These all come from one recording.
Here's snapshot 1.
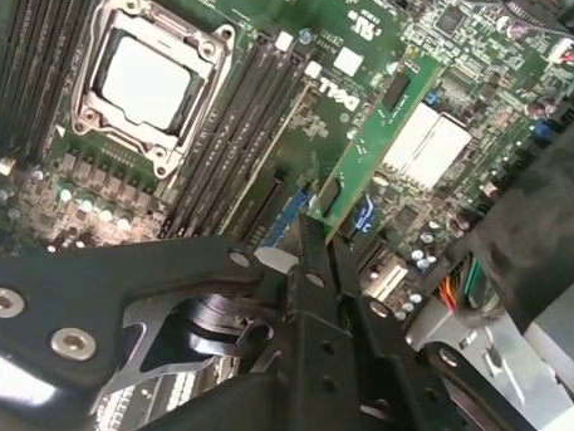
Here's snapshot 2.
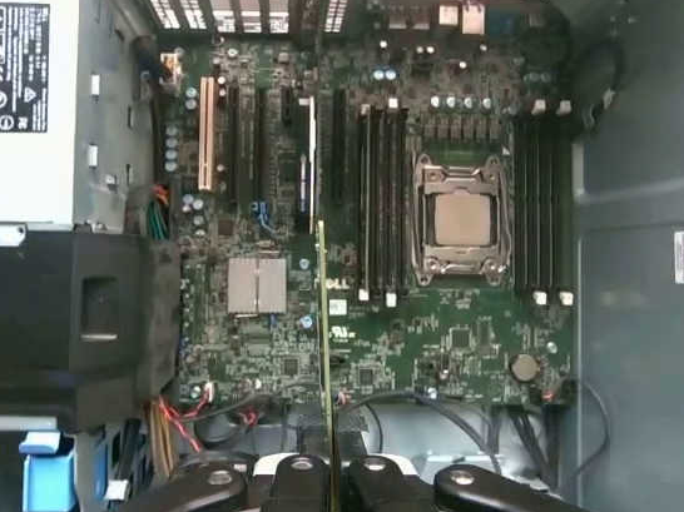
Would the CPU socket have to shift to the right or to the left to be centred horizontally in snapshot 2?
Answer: left
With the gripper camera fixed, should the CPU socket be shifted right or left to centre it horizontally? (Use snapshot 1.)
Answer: right
